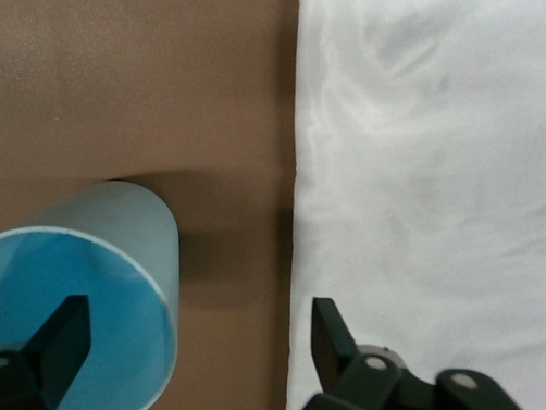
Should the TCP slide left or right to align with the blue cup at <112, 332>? left
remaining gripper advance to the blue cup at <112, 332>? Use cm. 1.8 centimeters
